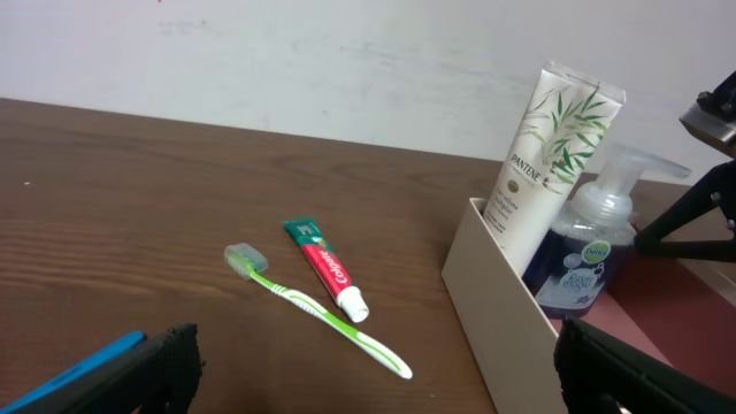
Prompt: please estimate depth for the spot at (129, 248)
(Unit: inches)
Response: 13.0

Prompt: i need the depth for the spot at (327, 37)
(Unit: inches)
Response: 20.5

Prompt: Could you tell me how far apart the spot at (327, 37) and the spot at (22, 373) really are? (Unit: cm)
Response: 47.5

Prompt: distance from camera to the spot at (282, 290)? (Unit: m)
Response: 0.311

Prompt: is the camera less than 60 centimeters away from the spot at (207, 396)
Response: Yes

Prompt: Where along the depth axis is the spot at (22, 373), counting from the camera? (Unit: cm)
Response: 22.9

